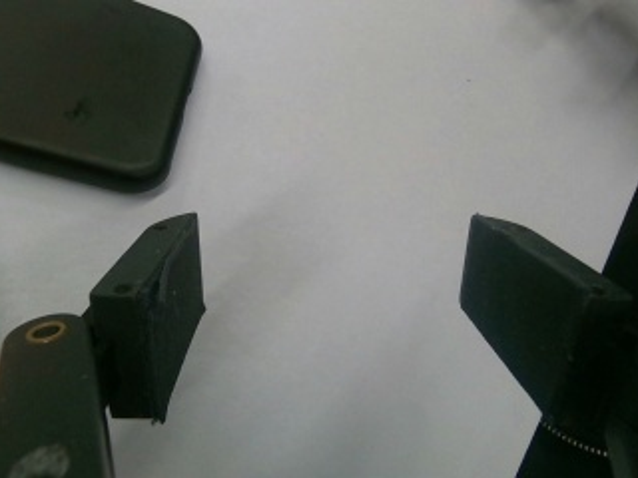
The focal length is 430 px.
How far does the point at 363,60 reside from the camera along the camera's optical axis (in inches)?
8.36

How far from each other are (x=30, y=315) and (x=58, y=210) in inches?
1.31

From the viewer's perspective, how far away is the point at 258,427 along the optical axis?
12.9 centimetres

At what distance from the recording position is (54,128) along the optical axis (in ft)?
0.42

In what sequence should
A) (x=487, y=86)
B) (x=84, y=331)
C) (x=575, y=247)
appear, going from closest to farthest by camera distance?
(x=84, y=331)
(x=575, y=247)
(x=487, y=86)

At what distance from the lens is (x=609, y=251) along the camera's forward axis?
0.773 feet

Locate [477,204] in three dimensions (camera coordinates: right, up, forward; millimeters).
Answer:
(73, 16, 206)

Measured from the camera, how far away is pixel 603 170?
0.854 ft

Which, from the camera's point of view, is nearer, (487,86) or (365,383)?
(365,383)

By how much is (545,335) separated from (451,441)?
94mm

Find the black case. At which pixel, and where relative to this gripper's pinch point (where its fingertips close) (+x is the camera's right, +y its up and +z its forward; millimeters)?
(48,82), offset (-88, 52, 20)

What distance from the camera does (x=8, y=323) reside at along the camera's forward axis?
11.2cm

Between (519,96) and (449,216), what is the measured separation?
10.9 cm

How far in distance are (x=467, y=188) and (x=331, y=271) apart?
8.8cm

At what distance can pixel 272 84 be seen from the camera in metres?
0.18

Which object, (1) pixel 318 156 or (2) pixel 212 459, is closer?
(2) pixel 212 459

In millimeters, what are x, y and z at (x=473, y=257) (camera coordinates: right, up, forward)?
(35, -4, 102)

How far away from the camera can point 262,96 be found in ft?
0.58
